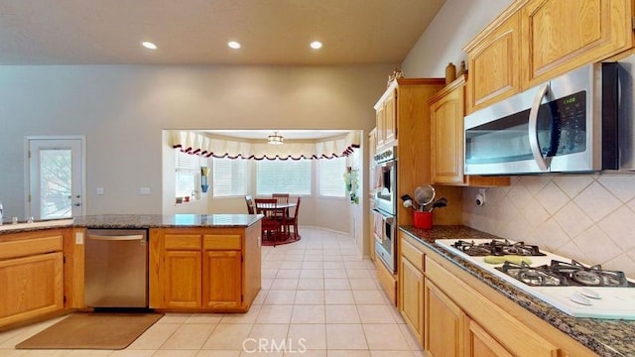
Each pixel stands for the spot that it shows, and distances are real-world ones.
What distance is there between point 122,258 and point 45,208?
3.22 meters

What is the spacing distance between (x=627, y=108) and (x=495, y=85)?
0.77 m

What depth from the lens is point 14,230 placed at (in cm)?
242

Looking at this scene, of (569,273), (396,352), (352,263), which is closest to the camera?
(569,273)

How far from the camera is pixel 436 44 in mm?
3193

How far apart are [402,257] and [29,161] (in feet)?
19.7

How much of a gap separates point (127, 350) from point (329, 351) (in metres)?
1.60

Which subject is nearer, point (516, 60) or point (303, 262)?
point (516, 60)

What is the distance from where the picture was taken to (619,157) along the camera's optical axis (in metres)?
0.94

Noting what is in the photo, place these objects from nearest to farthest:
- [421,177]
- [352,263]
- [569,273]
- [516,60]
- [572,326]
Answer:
[572,326] → [569,273] → [516,60] → [421,177] → [352,263]

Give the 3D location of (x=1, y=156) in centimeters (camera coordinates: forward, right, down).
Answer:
(459, -523, -37)

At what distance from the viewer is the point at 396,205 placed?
2.58 meters

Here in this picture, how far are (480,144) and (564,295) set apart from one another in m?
0.96

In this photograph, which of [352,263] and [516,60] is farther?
[352,263]

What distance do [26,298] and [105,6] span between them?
9.95 feet

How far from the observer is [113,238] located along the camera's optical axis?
106 inches

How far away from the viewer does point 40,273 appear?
2.56 metres

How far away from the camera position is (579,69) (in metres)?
1.05

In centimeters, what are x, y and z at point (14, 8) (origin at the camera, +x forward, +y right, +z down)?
(308, -337, -189)

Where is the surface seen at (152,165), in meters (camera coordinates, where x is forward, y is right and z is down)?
(4.59, -2.73, -0.22)

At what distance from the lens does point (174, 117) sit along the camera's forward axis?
179 inches

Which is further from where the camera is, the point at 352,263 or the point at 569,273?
the point at 352,263

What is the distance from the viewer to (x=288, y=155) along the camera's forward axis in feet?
24.2
